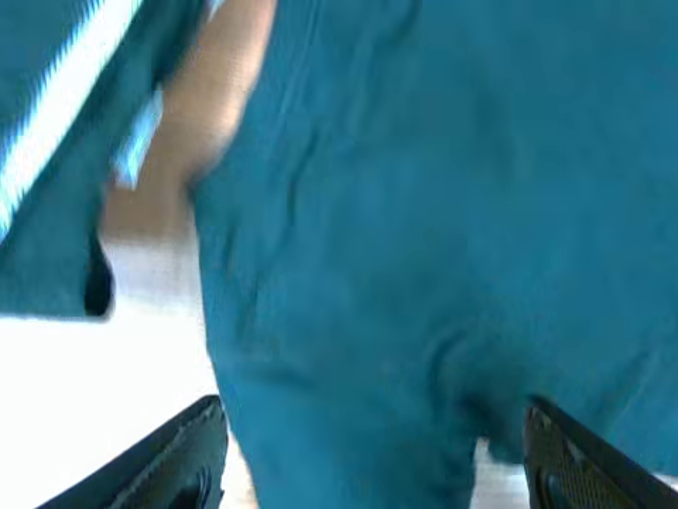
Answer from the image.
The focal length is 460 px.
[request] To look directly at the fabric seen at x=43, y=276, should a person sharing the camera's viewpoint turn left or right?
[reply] left
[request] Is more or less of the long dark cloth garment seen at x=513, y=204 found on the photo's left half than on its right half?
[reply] less
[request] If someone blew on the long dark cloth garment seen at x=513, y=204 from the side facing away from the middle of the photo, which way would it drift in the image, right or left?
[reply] left
